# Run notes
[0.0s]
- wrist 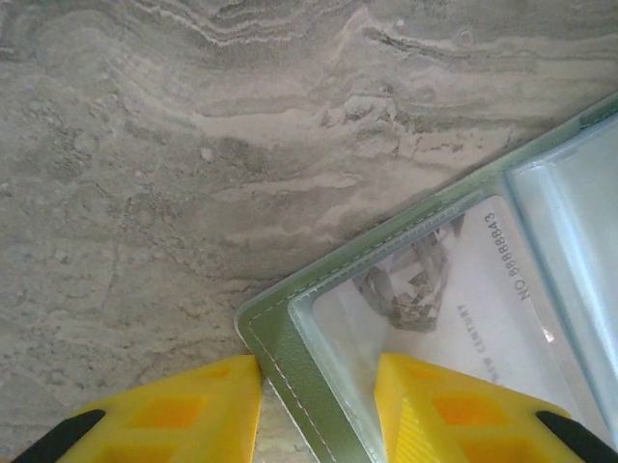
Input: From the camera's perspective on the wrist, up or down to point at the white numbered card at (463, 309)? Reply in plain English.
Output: From the wrist cam's viewpoint, getting the tool on the white numbered card at (463, 309) means going up.
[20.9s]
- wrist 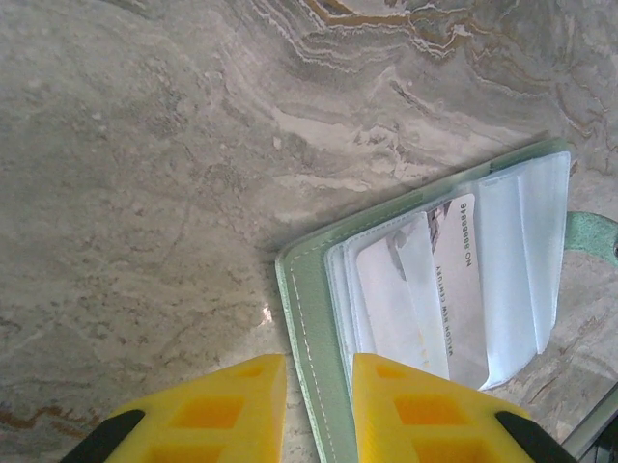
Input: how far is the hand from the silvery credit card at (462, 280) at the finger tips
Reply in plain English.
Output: The silvery credit card at (462, 280) is located 7.4 centimetres from the end effector's fingertips.
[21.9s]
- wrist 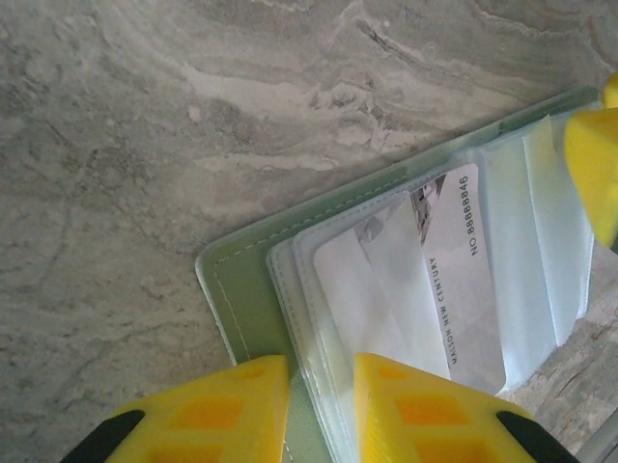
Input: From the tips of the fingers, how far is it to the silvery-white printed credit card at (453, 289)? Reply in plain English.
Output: The silvery-white printed credit card at (453, 289) sits 4.7 centimetres from the gripper's fingertips.
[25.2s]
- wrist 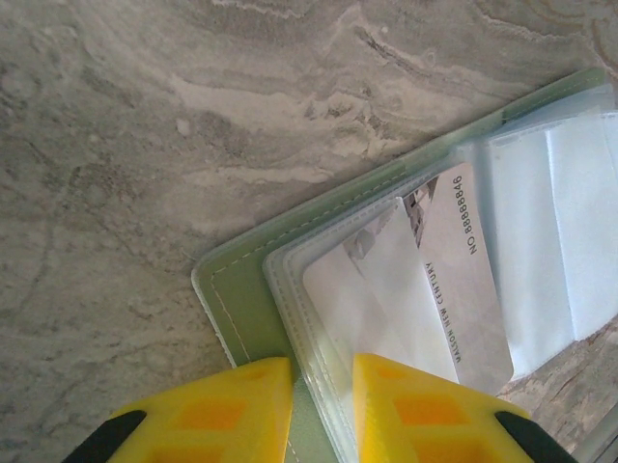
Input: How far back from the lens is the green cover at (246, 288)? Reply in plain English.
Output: The photo places the green cover at (246, 288) at a depth of 8.4 centimetres.
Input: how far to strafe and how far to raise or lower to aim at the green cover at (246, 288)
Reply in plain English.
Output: The alignment correction needed for the green cover at (246, 288) in the end effector's frame is 1.6 centimetres to the left and 2.4 centimetres up.
